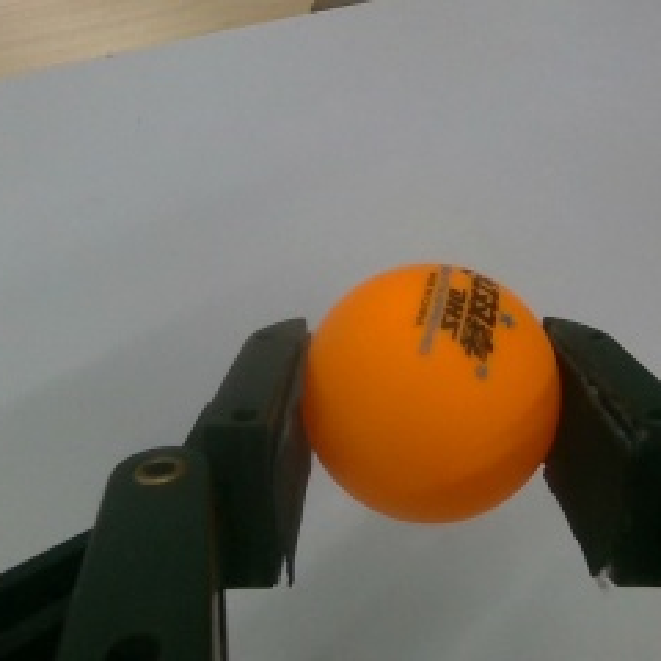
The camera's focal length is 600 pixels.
Q: Before the grasp: does the orange ball @ (433,378) fit within a 8.3cm grip aperture? Format: JSON
A: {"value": true}
